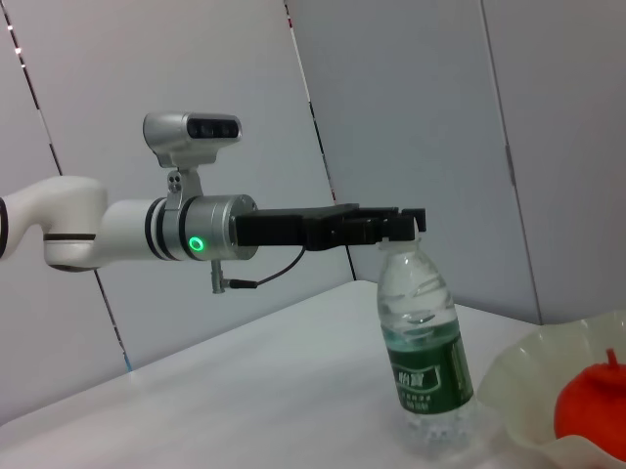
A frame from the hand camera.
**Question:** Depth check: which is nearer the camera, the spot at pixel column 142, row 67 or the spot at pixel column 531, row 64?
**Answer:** the spot at pixel column 531, row 64

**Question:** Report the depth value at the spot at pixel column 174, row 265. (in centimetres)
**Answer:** That's 90 cm.

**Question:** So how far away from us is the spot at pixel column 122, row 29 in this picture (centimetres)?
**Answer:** It's roughly 84 cm from the lens.

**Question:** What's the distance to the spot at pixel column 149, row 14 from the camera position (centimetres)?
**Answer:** Roughly 85 cm from the viewpoint.

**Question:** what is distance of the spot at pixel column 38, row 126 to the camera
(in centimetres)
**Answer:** The spot at pixel column 38, row 126 sits about 80 cm away.

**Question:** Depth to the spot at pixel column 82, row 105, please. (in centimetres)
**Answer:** It's roughly 82 cm from the lens.

